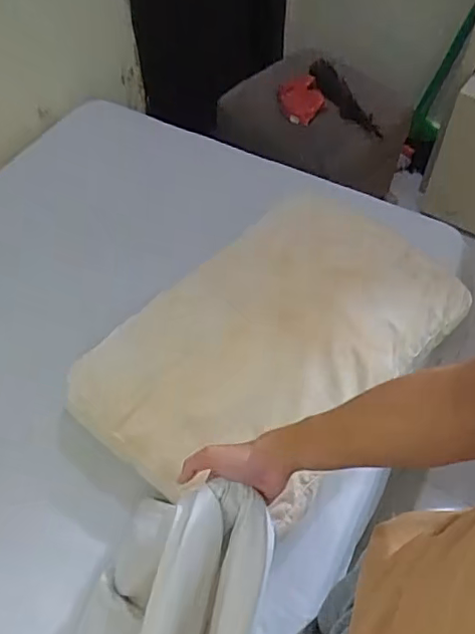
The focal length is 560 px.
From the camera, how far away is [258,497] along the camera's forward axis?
2.059 feet

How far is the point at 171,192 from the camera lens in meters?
1.520

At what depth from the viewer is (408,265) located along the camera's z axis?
0.965m

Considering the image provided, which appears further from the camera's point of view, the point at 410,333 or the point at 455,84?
the point at 455,84

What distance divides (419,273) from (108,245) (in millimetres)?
955

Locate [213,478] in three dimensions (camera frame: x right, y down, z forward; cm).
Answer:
(-2.7, 18.5, 62.6)

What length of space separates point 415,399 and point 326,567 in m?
0.456

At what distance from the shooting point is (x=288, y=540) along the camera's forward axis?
0.813 m

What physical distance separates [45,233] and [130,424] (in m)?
0.892

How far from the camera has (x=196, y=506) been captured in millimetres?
595

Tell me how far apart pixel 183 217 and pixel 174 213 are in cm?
2.6

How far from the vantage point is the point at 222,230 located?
1600mm

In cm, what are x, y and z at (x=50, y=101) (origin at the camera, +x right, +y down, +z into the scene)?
(-48.6, -55.6, 157.0)

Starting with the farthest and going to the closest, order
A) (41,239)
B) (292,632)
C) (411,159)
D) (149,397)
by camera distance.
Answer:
(411,159) > (41,239) > (149,397) > (292,632)

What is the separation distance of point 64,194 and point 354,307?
0.948 m

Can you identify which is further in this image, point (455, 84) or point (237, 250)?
point (455, 84)

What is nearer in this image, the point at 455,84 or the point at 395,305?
the point at 395,305

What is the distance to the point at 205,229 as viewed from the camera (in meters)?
1.599

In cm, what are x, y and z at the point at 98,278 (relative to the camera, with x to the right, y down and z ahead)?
(-40.4, -10.7, 169.3)

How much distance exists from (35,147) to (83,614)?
3.694 feet

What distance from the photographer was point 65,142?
4.799 feet

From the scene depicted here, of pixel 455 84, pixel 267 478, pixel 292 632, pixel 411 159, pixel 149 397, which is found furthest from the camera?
pixel 411 159

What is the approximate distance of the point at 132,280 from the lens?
170.4 cm
